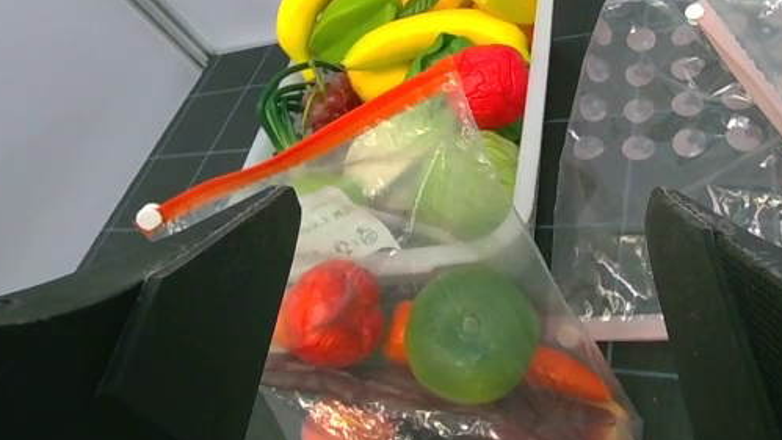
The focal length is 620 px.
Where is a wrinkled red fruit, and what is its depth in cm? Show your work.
Pixel: (329, 323)
Edges: (329, 260), (329, 365)
Apparent size = 365 - 260 = 105 px
Actual size ≈ 5.9 cm
Distance from the camera = focal length * actual size / apparent size = 620 * 5.9 / 105 = 34.8 cm
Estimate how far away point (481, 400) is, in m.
0.33
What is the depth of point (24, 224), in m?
0.72
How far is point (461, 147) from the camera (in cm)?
29.4
